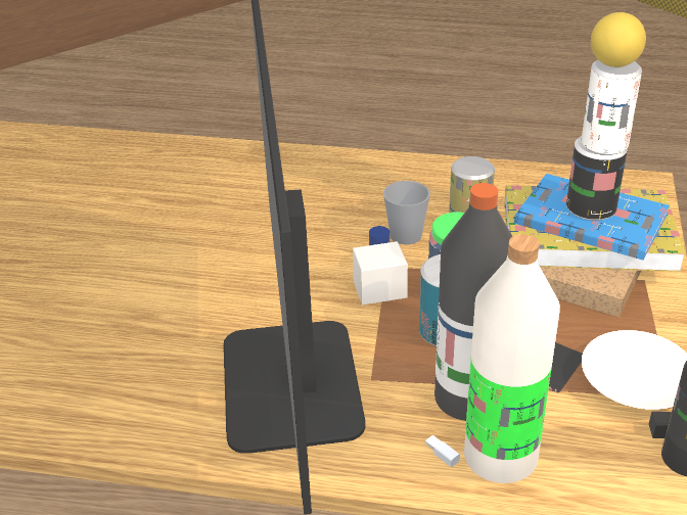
- Give the depth of the monitor @ 264,346 relative to the camera. Use feet.
- From the look of it, the monitor @ 264,346 is 4.1 feet from the camera.
- Between the cube @ 658,423 and the can @ 594,183, which is further from where the shot was taken?
- From the camera's viewpoint, the farther of the can @ 594,183 and the cube @ 658,423 is the can.
- What depth would a depth sensor at the camera report for point 29,265? Use feet.
- The camera sees point 29,265 at a depth of 4.7 feet.
